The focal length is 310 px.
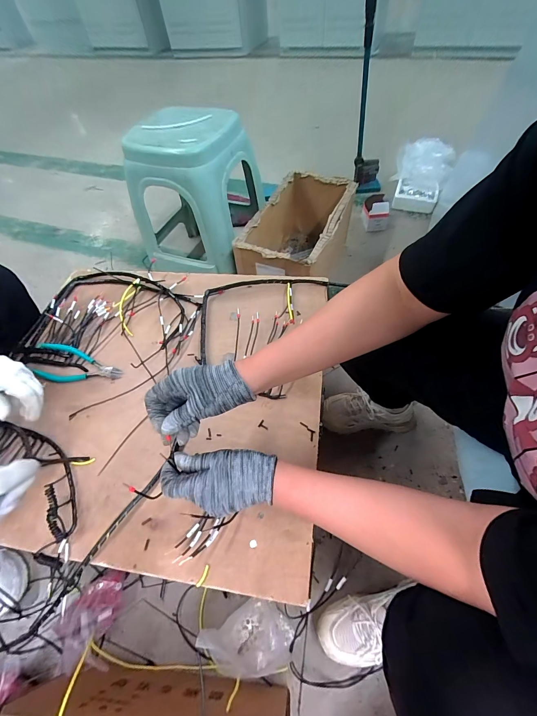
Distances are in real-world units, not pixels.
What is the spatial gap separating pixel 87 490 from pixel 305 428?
0.361 m

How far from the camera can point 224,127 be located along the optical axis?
0.838 metres

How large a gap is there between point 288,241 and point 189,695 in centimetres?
124.1

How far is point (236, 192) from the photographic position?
1606 millimetres

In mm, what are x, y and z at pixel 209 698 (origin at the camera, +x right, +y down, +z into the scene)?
(-92, 537, 484)

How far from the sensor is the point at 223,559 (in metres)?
0.420

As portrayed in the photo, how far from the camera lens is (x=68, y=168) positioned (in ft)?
5.846

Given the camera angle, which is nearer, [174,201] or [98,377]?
[98,377]

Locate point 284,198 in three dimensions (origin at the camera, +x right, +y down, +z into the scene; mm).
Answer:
(53, -534, 1028)

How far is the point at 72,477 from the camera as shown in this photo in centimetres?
49.5

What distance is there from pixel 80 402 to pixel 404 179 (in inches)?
59.44

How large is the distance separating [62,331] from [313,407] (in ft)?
1.841

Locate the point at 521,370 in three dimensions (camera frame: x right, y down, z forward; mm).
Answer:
(210, 10, 255)

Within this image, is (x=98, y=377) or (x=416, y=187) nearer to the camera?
(x=98, y=377)

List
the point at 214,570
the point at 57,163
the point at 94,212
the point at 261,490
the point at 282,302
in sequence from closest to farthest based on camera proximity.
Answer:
the point at 261,490 < the point at 214,570 < the point at 282,302 < the point at 94,212 < the point at 57,163

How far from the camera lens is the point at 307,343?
14.58 inches

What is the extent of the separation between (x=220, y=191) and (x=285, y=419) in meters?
0.703

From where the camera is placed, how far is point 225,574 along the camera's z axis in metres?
0.409

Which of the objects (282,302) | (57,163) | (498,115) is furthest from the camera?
(57,163)

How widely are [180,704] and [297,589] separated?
28.2 cm

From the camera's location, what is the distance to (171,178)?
2.659ft

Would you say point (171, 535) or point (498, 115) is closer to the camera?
point (171, 535)

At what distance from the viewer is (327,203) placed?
1101mm
